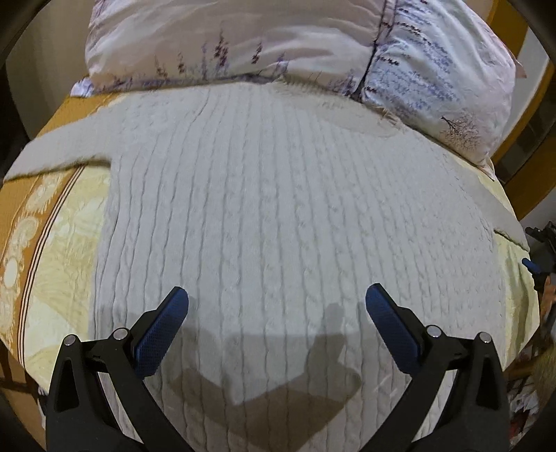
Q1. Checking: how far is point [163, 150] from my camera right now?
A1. I'd estimate 17.6 cm.

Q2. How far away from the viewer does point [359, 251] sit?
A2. About 16.0 cm.

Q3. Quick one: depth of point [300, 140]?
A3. Around 21.7 cm.

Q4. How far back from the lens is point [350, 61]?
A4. About 24.7 cm from the camera.

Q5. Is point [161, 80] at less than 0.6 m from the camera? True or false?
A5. true

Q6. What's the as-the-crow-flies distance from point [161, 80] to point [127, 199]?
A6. That's roughly 26.0 cm.

